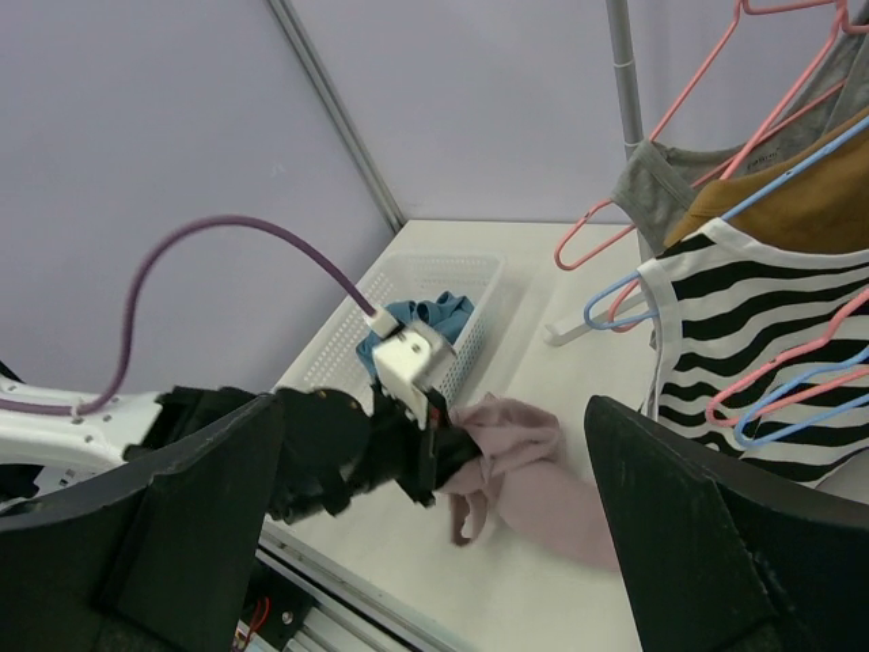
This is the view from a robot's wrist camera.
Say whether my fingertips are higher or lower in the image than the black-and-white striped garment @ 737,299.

lower

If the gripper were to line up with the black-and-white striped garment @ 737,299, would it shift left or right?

right

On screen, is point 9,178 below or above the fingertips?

above

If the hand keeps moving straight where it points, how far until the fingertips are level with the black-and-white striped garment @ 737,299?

about 15.7 cm

